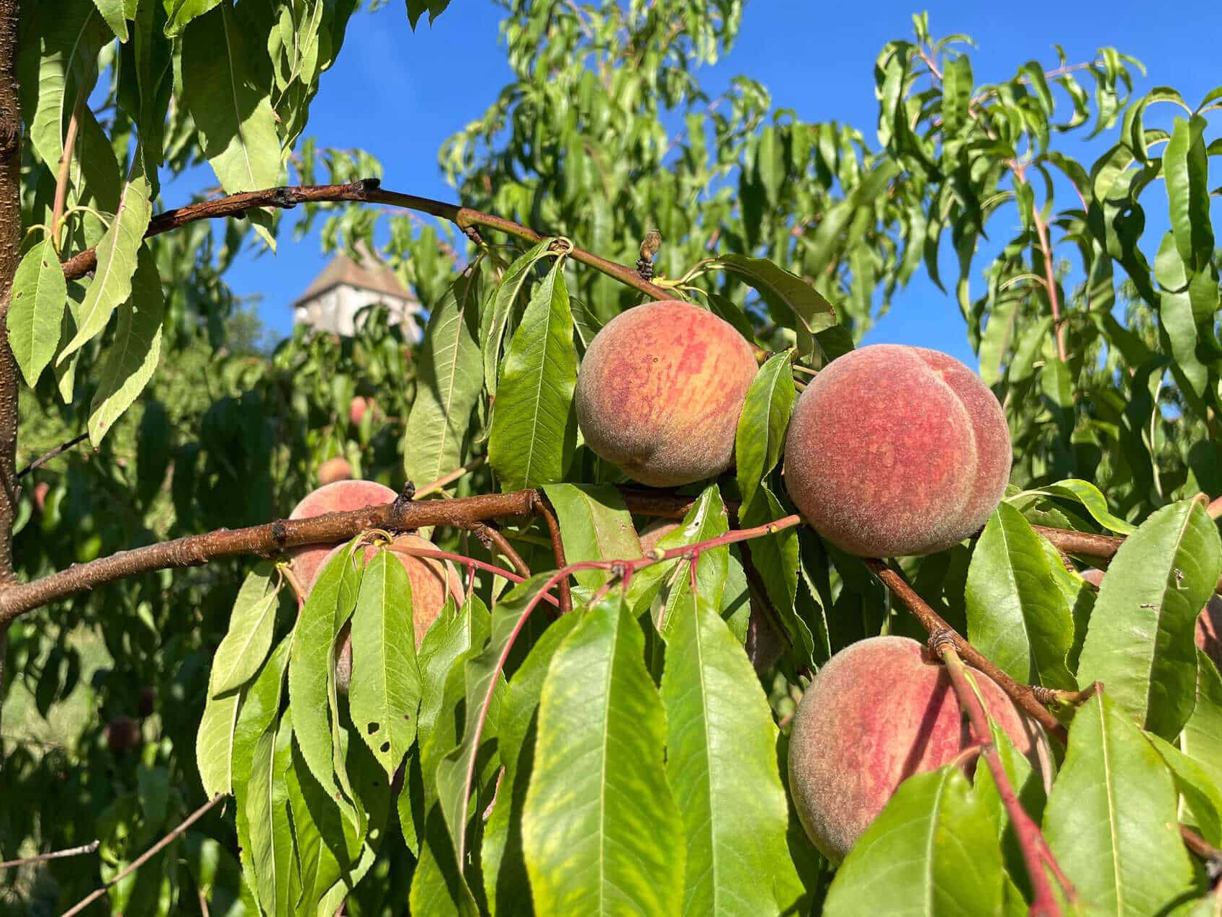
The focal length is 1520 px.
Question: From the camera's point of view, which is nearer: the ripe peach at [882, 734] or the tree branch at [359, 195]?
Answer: the ripe peach

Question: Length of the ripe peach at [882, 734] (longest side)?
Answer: 2.6 in

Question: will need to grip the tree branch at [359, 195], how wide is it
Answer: 0.3 in

